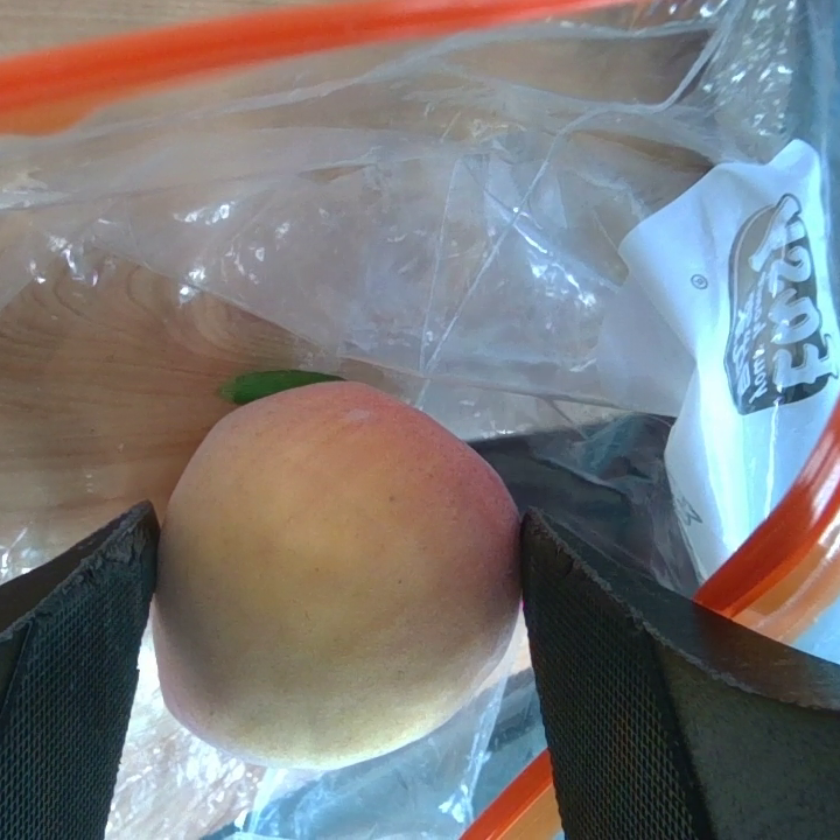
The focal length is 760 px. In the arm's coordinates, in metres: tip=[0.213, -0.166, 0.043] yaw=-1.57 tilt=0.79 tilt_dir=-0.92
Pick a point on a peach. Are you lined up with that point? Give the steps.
Peach: pixel (338, 571)
Where the gripper would land if lowered vertically: (338, 523)
Gap right in the picture ≈ -0.012 m
Gap up in the picture ≈ 0.003 m
Picture right, in the arm's axes = (cos(yaw), sin(yaw)) = (cos(-1.57), sin(-1.57)) = (0.001, -1.000)
Picture up, in the arm's axes = (-sin(yaw), cos(yaw)) = (1.000, 0.001)
Move = gap right × picture right + gap up × picture up = -0.012 × (0.001, -1.000) + 0.003 × (1.000, 0.001) = (0.003, 0.012) m
Target = tip + move = (0.213, -0.166) + (0.003, 0.012) = (0.216, -0.154) m
Distance to move = √(0.003² + 0.012²) = 0.012 m
Lined up (within 0.02 m)? 0.012 < 0.02, so yes
